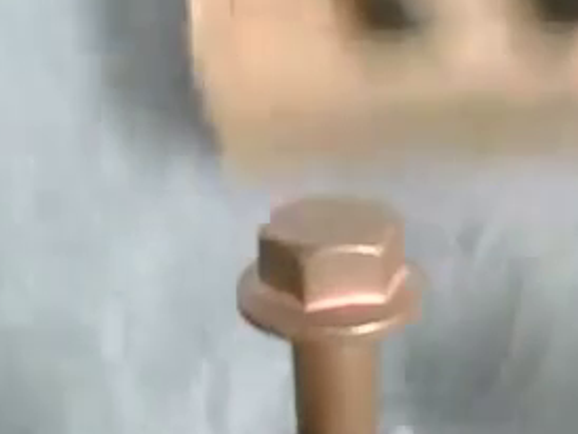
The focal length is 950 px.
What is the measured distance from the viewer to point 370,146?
9.85 inches

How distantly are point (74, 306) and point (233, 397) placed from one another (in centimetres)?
4.7

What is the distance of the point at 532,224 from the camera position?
0.244m

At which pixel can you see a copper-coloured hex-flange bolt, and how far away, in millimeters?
[332, 291], 104 millimeters

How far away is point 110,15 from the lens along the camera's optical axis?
27.1 centimetres

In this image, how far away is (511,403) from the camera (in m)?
0.232

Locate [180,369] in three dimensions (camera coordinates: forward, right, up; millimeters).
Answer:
(242, -28, -39)

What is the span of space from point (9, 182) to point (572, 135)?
0.485 feet

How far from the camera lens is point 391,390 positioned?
23.6 cm

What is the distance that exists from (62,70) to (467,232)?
117 millimetres

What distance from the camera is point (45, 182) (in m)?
0.259

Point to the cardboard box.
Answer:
(498, 104)

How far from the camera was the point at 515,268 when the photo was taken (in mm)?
241

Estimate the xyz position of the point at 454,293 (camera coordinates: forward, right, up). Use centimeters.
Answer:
(24.1, 4.2, -2.0)

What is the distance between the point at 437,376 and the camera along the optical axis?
23.6 centimetres
